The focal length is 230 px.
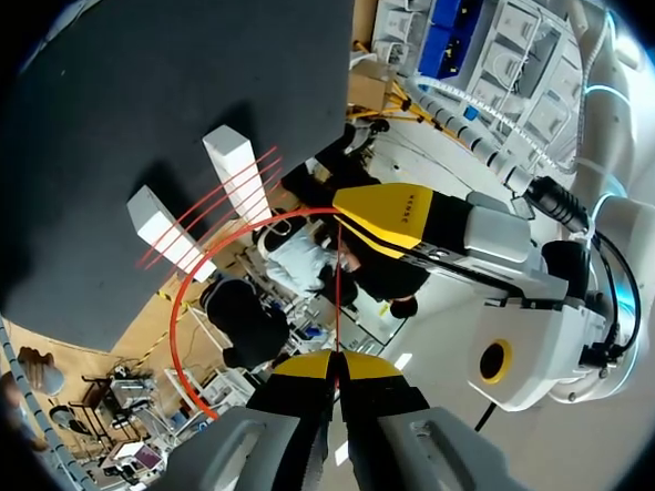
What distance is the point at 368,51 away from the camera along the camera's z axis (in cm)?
134.4

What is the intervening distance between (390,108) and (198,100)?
164.5 cm

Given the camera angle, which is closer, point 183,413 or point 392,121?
point 392,121

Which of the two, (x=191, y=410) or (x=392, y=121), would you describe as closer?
(x=392, y=121)

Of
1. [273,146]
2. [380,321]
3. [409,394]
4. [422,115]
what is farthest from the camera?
[380,321]

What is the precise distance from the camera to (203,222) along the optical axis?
583 millimetres

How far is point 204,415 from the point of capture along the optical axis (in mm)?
2081

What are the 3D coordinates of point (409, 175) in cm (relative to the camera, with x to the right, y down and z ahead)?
(103.1, -89.0, 274.4)

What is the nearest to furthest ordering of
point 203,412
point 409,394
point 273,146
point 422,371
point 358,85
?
point 409,394 < point 273,146 < point 358,85 < point 203,412 < point 422,371

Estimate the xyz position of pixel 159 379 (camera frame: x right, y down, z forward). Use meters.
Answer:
(-2.290, 1.767, 2.130)

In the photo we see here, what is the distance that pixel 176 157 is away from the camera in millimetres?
398

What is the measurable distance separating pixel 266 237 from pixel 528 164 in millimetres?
1909

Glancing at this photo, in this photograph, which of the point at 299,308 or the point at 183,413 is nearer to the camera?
the point at 299,308

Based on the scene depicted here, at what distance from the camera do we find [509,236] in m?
0.077

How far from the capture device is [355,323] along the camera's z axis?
575.9cm

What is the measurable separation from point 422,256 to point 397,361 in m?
4.942

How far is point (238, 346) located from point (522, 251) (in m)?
1.680

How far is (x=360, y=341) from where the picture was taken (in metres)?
5.594

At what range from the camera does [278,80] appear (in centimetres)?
45.5

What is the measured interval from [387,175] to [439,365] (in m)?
2.752

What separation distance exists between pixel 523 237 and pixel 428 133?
246.4 cm

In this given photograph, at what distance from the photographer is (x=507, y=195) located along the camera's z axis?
6.049 ft

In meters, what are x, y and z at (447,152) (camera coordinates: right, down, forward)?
(1.224, -0.972, 2.052)
